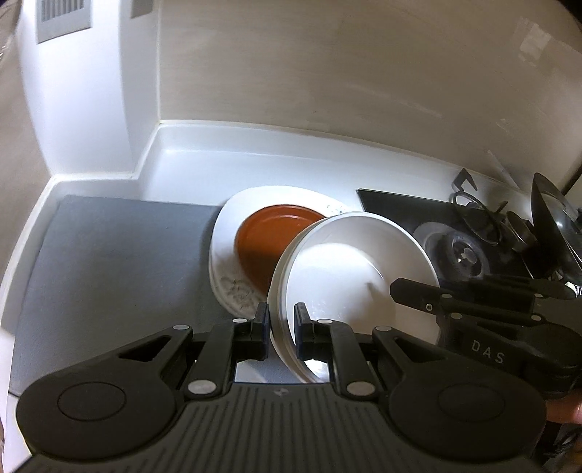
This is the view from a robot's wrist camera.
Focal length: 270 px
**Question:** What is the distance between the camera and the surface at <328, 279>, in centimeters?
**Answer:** About 18.9cm.

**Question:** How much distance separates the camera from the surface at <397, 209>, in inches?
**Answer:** About 18.3in.

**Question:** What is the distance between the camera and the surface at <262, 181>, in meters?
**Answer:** About 0.436m.

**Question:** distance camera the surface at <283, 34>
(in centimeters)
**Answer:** About 31.4cm.

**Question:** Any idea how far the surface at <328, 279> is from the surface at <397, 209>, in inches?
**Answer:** About 13.4in.

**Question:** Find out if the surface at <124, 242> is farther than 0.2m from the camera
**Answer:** Yes.

